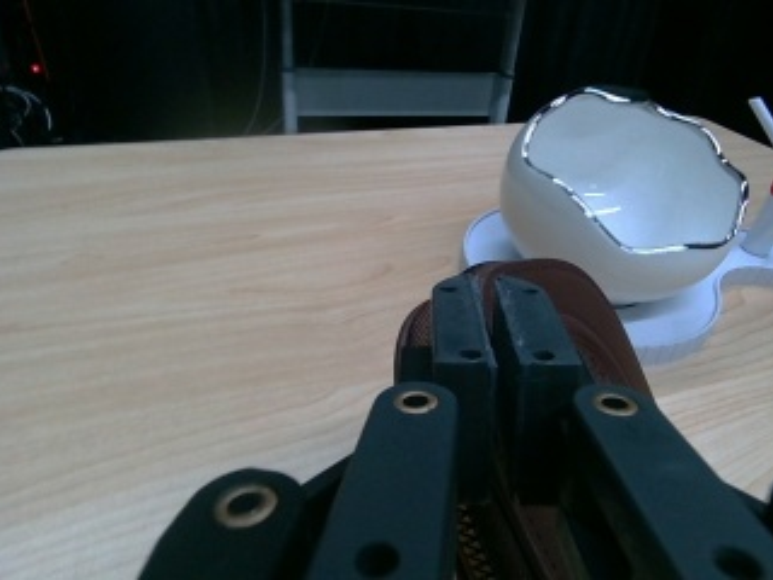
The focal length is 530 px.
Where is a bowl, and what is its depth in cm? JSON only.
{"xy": [626, 192], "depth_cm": 35.4}
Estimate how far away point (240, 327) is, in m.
0.281
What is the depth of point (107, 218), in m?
0.352
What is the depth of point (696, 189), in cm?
31.9
